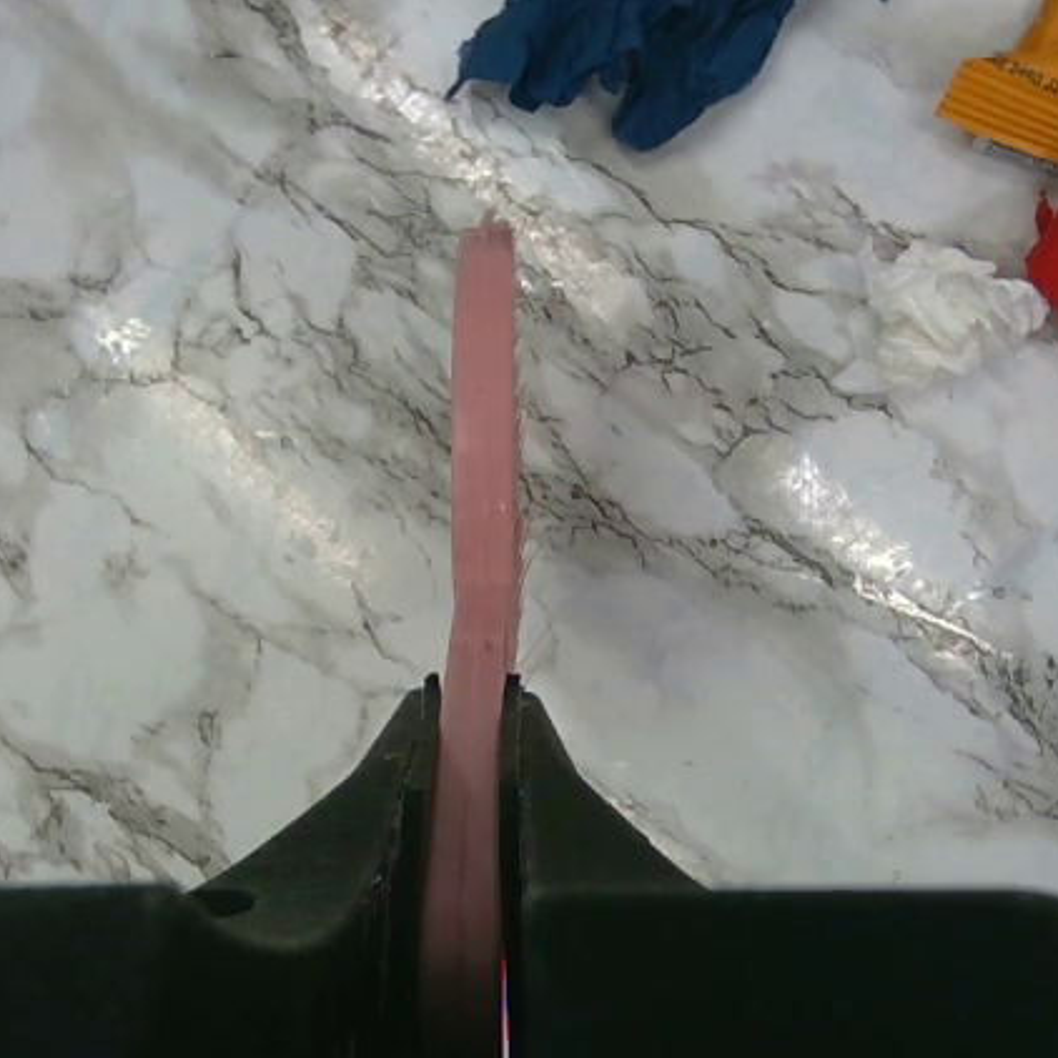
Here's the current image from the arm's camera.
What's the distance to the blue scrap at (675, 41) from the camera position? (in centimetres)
About 27 centimetres
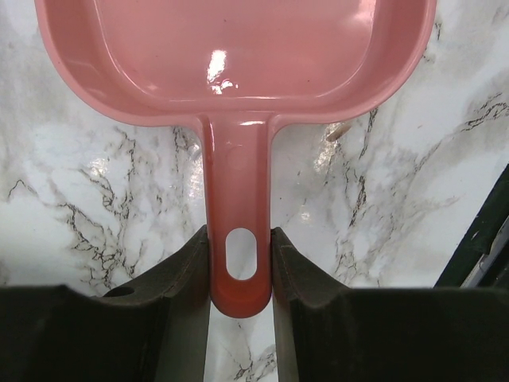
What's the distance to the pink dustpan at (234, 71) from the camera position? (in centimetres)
About 13 centimetres
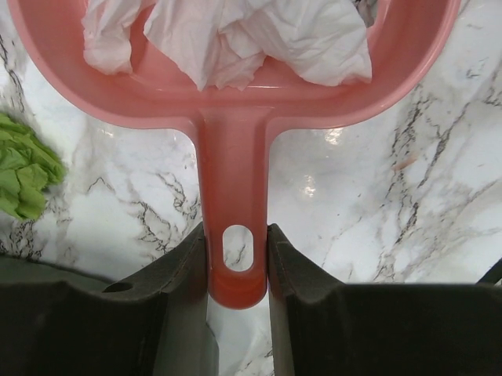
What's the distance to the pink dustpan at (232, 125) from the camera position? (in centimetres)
About 11 centimetres
